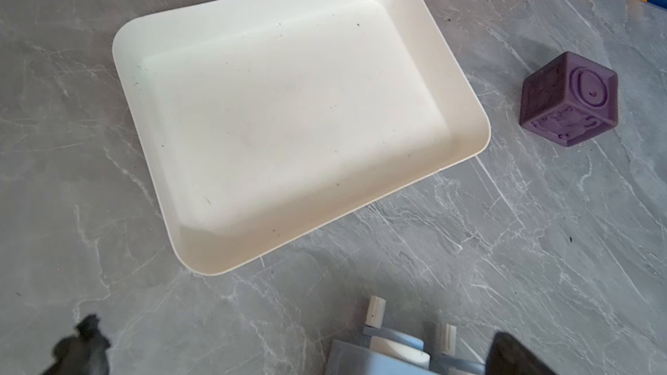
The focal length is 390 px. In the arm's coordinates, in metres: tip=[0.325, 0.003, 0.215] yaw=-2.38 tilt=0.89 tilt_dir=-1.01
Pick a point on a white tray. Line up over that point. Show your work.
White tray: pixel (303, 101)
Going straight down, the gripper lands at: (236, 326)
Gap right in the image ≈ 0.048 m
Gap up in the image ≈ 0.169 m
Image right, in the arm's axes = (cos(yaw), sin(yaw)) = (cos(-2.38), sin(-2.38)) = (-0.724, -0.690)
Image up, in the arm's axes = (-sin(yaw), cos(yaw)) = (0.690, -0.724)
Move = gap right * image right + gap up * image up = 0.048 * (-0.724, -0.690) + 0.169 * (0.690, -0.724) = (0.082, -0.155) m
New position = tip + move = (0.325, 0.003) + (0.082, -0.155) = (0.407, -0.152) m
Length of the move = sqrt(0.082^2 + (-0.155)^2) = 0.175 m
Lined up to begin with (within 0.02 m)? 0.175 >= 0.02, so no
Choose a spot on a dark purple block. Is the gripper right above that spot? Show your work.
Dark purple block: pixel (567, 111)
Going straight down, the gripper lands at: (236, 326)
Gap right in the image ≈ 0.284 m
Gap up in the image ≈ 0.163 m
Image right, in the arm's axes = (cos(yaw), sin(yaw)) = (cos(-2.38), sin(-2.38)) = (-0.724, -0.690)
Image up, in the arm's axes = (-sin(yaw), cos(yaw)) = (0.690, -0.724)
Move = gap right * image right + gap up * image up = 0.284 * (-0.724, -0.690) + 0.163 * (0.690, -0.724) = (-0.093, -0.314) m
New position = tip + move = (0.325, 0.003) + (-0.093, -0.314) = (0.232, -0.311) m
Length of the move = sqrt((-0.093)^2 + (-0.314)^2) = 0.327 m
Lined up (within 0.02 m)? 0.327 >= 0.02, so no
